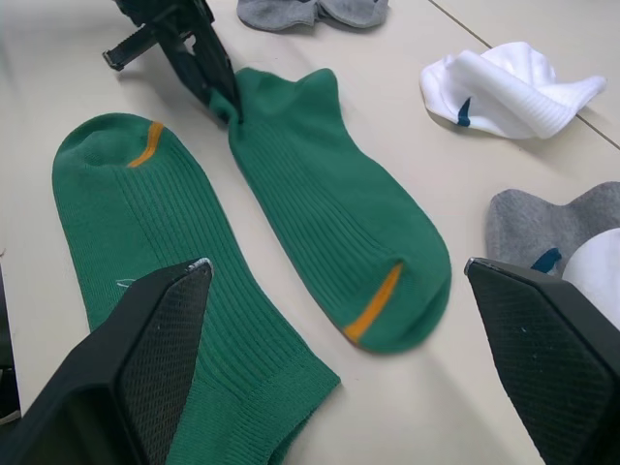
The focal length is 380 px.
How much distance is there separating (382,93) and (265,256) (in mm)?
165

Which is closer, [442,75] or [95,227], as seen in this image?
[95,227]

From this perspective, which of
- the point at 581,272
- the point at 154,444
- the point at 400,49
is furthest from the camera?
the point at 400,49

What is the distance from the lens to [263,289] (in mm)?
189

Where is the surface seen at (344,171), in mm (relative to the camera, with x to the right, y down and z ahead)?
(22, -36, 229)

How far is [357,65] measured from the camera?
0.992ft

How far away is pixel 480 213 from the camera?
22.7 centimetres

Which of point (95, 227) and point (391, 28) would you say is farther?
point (391, 28)

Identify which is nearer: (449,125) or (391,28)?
(449,125)

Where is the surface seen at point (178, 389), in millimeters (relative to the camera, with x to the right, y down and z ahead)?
(-27, 33, 78)

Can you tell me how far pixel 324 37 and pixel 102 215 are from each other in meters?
0.236

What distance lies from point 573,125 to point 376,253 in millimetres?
208

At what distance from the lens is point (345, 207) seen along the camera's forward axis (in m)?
0.212

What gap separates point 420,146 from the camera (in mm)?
256

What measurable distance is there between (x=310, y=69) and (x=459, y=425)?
0.847 feet

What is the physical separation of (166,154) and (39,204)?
0.073m

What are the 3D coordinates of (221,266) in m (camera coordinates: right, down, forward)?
(-0.043, 0.017, 0.189)

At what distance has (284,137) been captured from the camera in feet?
0.800

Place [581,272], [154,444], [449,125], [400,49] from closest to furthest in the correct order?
[154,444] → [581,272] → [449,125] → [400,49]

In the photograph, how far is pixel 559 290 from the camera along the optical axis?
74 millimetres

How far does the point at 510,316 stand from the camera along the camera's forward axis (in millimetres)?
83

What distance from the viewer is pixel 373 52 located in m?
0.315
